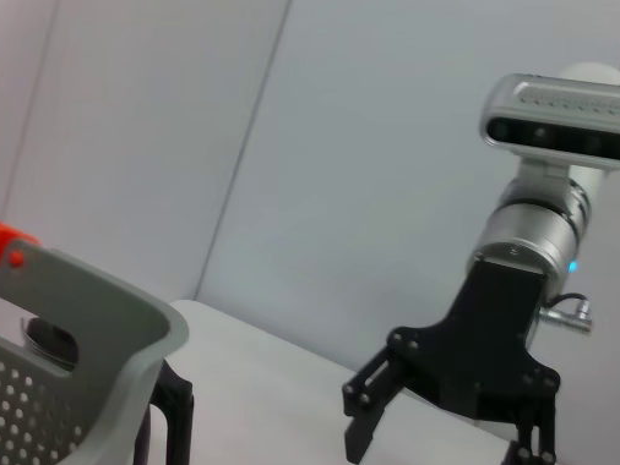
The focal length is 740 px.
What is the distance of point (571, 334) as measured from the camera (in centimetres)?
82.1

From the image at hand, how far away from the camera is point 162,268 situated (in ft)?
2.848

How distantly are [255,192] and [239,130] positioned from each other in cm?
8.2

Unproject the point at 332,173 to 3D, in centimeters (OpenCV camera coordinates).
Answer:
(2.8, -7.3, 90.7)

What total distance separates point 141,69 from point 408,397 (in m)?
0.483

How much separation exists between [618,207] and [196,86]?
462 mm

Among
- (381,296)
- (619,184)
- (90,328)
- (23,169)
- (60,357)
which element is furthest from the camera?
(381,296)

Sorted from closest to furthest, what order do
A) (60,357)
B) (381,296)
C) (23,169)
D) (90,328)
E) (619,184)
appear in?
(90,328), (60,357), (23,169), (619,184), (381,296)

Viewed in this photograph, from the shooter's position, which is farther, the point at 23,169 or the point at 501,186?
the point at 501,186

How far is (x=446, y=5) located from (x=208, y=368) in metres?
0.481

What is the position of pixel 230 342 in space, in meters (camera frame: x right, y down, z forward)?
(-0.092, 0.128, 0.872)

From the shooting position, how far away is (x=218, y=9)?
2.524ft

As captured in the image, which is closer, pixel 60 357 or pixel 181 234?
pixel 60 357

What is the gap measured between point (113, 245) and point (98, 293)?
0.361 m

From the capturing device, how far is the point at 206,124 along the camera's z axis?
0.834 meters

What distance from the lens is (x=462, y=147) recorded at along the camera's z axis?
851 mm

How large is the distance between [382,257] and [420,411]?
0.599 feet

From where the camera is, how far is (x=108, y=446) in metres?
0.312

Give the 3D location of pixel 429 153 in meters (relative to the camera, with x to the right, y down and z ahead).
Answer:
(0.138, -0.092, 0.864)

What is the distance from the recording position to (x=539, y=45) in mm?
814

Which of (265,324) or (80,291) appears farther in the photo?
(265,324)

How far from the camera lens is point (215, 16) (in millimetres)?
767

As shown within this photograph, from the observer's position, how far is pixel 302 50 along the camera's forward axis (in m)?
0.904
